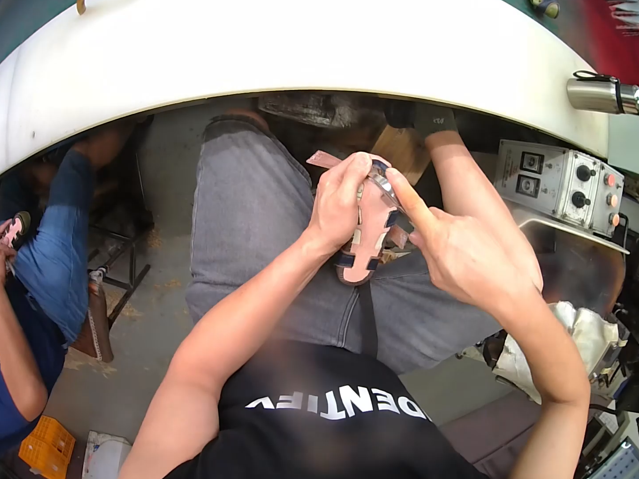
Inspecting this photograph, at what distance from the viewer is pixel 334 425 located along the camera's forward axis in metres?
0.205

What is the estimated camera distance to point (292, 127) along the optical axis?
0.970 m

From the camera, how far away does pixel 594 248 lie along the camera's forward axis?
409 millimetres

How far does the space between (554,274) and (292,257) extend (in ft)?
2.207

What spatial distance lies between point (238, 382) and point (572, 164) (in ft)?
2.719

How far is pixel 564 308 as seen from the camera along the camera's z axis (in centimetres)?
30.8

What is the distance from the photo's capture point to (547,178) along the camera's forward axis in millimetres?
516

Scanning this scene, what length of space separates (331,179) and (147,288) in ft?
4.060

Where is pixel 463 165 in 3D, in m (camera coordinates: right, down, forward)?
(0.260, -0.139, 0.433)

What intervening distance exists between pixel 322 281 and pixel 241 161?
0.209 m

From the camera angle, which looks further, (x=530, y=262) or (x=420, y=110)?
(x=420, y=110)

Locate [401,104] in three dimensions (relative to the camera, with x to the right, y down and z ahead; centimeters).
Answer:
(16.9, -29.1, 51.0)

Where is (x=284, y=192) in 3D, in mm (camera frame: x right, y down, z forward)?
(-50, -67, 385)

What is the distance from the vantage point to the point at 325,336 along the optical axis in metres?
0.341

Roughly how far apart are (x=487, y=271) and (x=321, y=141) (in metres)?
0.864

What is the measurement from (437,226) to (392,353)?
0.816ft

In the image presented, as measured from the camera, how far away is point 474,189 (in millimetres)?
410

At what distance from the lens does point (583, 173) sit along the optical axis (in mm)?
408

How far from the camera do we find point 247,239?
0.373 m
